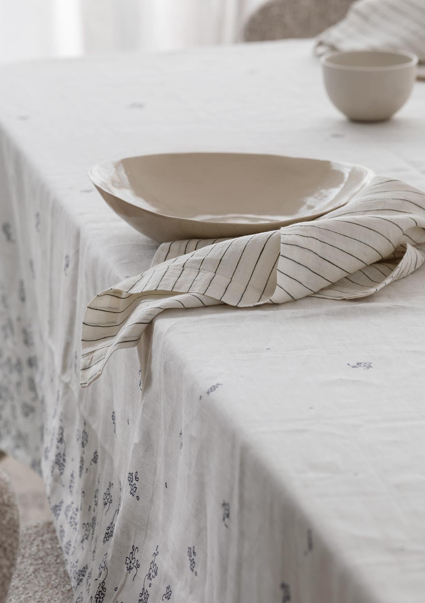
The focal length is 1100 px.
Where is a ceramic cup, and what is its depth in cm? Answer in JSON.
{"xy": [369, 82], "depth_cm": 129.3}
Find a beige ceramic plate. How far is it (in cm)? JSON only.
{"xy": [223, 191], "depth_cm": 105.0}
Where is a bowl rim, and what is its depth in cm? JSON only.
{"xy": [217, 223], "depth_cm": 93.8}
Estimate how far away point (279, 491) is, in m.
0.723
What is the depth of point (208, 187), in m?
1.052
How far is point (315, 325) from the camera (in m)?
0.851
